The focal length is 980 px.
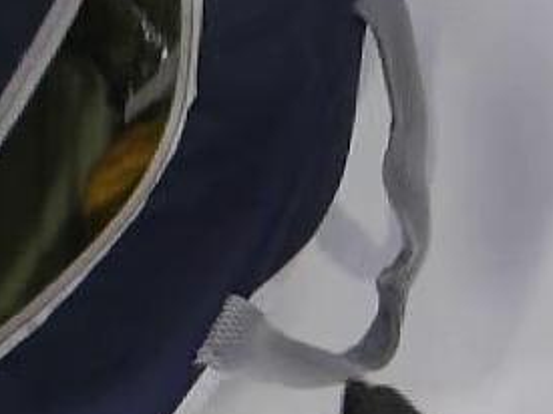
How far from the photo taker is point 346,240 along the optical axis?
43.9 cm

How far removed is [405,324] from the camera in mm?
426

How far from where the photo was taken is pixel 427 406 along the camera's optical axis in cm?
41.5

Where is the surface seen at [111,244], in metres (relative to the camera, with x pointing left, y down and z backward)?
(0.045, 0.010, -0.265)

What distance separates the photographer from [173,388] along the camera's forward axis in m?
0.247

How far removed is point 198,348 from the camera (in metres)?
0.248

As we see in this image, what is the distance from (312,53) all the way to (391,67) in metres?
0.038

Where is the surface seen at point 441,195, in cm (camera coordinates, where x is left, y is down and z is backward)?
(-7.1, -0.5, -44.5)

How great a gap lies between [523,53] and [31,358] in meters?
0.296

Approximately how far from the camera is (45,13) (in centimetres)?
26.3

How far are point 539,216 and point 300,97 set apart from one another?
19.6 centimetres

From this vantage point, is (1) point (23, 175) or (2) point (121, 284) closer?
(2) point (121, 284)

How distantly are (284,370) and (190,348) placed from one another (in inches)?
2.32

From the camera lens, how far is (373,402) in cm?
11.2

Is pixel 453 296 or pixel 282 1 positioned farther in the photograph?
pixel 453 296

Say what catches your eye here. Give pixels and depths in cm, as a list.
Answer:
- lunch box (57,143): 38.8 cm

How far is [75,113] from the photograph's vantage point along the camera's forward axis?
1.300ft
